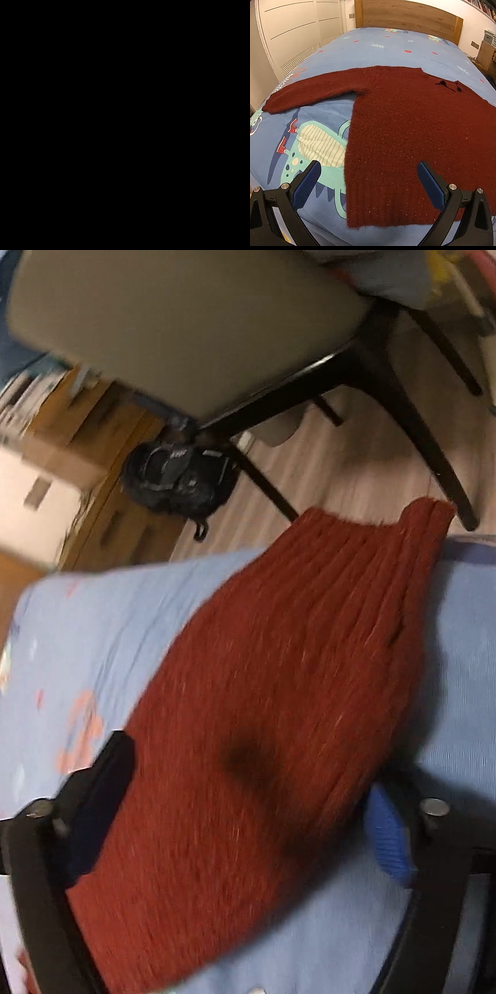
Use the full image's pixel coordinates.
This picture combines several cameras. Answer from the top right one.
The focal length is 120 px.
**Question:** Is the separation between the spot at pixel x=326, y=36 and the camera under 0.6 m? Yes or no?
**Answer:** no

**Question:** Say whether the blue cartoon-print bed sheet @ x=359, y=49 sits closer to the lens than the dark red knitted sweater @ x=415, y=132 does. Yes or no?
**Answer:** no

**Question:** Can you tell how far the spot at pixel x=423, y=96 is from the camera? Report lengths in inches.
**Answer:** 11.5 in

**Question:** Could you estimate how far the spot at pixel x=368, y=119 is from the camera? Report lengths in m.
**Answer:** 0.248 m

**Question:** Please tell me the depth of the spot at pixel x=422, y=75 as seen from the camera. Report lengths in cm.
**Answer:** 34.9 cm

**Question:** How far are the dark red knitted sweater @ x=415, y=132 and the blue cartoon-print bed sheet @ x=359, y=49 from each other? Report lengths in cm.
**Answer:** 59.1 cm

